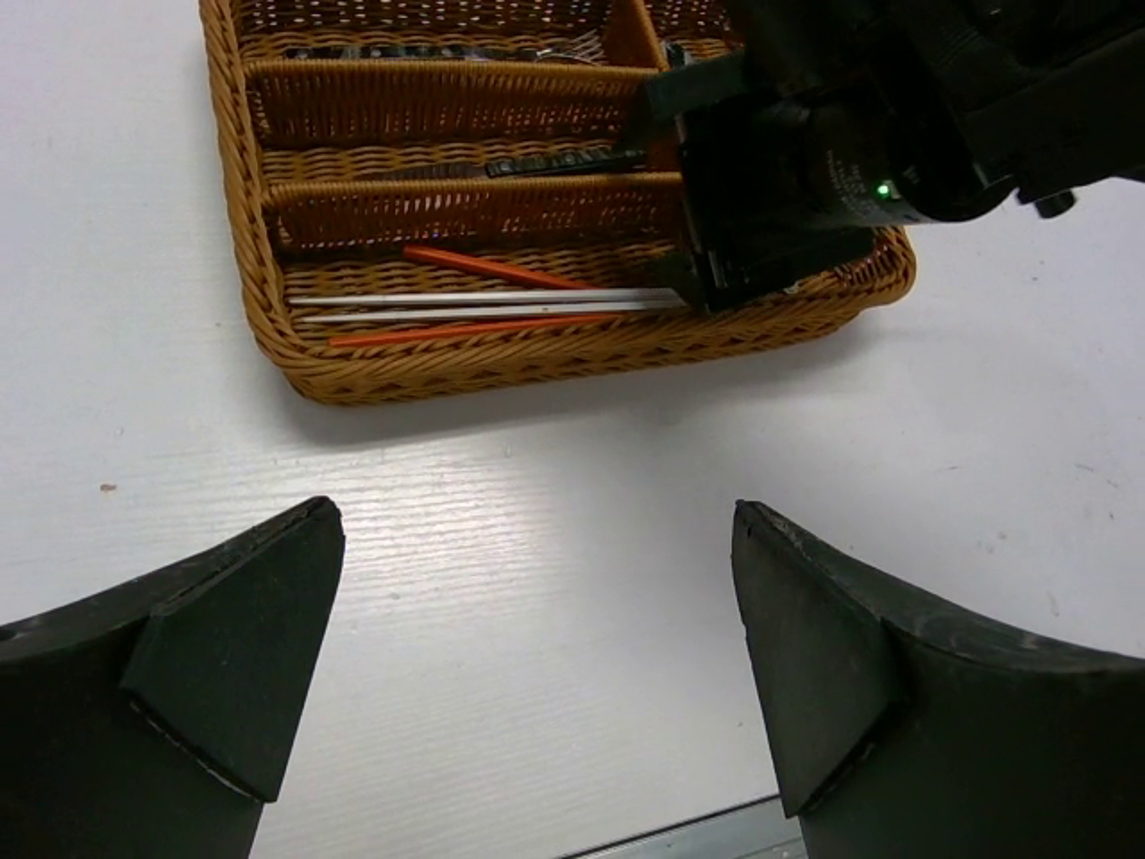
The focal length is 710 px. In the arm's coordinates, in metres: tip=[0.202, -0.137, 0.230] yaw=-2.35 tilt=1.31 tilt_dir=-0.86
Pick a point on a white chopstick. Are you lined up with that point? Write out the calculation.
White chopstick: at (539, 296)
Where the gripper would land if lowered vertically: (428, 645)
Gap right in the image ≈ 0.048 m
Gap up in the image ≈ 0.201 m
Image right, in the arm's axes = (cos(yaw), sin(yaw)) = (cos(-2.35), sin(-2.35)) = (-0.703, -0.711)
Image up, in the arm's axes = (-sin(yaw), cos(yaw)) = (0.711, -0.703)
Move = gap right × image right + gap up × image up = 0.048 × (-0.703, -0.711) + 0.201 × (0.711, -0.703) = (0.109, -0.175) m
Target = tip + move = (0.202, -0.137) + (0.109, -0.175) = (0.311, -0.312) m
Distance to move = √(0.109² + (-0.175)²) = 0.206 m
Lined up (within 0.02 m)? 0.206 ≥ 0.02, so no
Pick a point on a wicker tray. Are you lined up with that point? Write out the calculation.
Wicker tray: at (312, 126)
Where the gripper would land if lowered vertically: (428, 645)
Gap right in the image ≈ -0.095 m
Gap up in the image ≈ 0.295 m
Image right, in the arm's axes = (cos(yaw), sin(yaw)) = (cos(-2.35), sin(-2.35)) = (-0.703, -0.711)
Image up, in the arm's axes = (-sin(yaw), cos(yaw)) = (0.711, -0.703)
Move = gap right × image right + gap up × image up = -0.095 × (-0.703, -0.711) + 0.295 × (0.711, -0.703) = (0.277, -0.140) m
Target = tip + move = (0.202, -0.137) + (0.277, -0.140) = (0.479, -0.277) m
Distance to move = √(0.277² + (-0.140)²) = 0.310 m
Lined up (within 0.02 m)? 0.310 ≥ 0.02, so no
